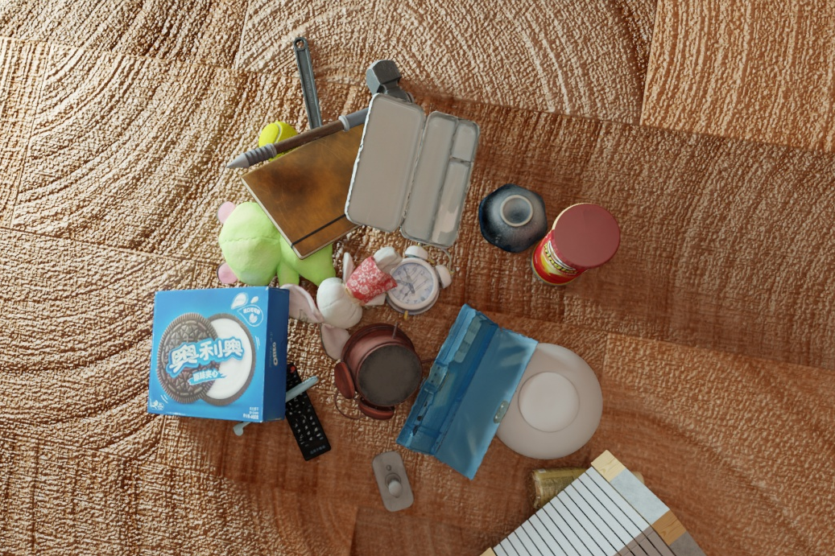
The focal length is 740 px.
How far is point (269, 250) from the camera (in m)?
1.106
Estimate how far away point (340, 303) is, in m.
1.074
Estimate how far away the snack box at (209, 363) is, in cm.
112.2
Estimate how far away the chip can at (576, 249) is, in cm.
105.5
